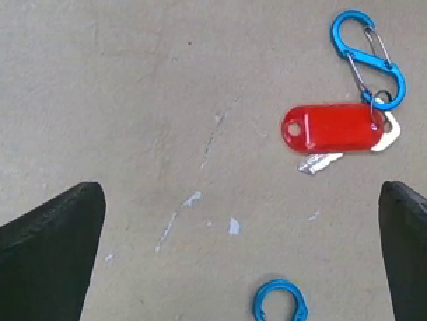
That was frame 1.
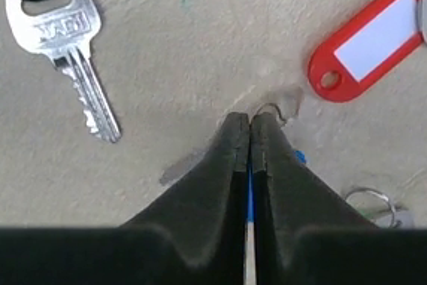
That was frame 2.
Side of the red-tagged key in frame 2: right.
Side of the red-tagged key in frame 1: right.
